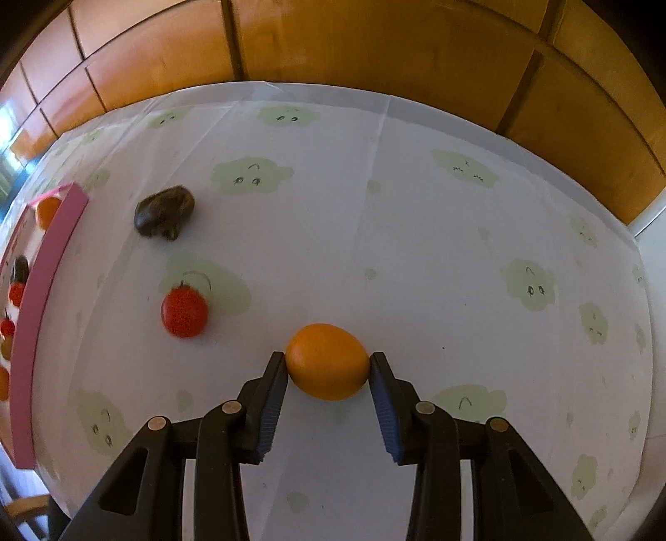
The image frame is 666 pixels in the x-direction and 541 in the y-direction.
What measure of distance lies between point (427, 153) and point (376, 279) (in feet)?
0.462

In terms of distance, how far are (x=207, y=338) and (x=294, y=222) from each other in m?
0.091

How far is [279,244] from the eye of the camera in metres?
0.156

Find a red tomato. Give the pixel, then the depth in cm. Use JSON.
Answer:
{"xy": [184, 313], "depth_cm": 11.9}

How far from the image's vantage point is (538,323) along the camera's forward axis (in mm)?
142

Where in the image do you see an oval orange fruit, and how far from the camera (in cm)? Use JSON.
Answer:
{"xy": [327, 361], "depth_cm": 10.5}

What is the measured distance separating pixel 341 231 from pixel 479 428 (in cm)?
13.4

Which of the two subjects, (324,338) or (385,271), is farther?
(385,271)

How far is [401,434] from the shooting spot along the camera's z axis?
68 mm

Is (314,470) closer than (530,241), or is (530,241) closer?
(314,470)

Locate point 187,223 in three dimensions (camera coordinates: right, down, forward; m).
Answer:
(-0.102, -0.049, 0.162)

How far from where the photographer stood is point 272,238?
0.158 meters

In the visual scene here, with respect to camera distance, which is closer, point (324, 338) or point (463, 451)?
point (463, 451)

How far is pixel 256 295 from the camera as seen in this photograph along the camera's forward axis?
0.471 ft

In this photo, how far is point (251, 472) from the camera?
0.347 ft

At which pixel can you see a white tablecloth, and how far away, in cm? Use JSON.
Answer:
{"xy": [416, 250], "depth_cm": 15.8}

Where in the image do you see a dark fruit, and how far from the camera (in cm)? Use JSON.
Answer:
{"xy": [164, 211], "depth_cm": 13.3}

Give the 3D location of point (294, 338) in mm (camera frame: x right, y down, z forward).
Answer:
(-16, 22, 116)

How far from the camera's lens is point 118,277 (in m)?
0.142

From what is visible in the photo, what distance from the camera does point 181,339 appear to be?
0.432 feet

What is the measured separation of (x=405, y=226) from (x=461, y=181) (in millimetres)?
84
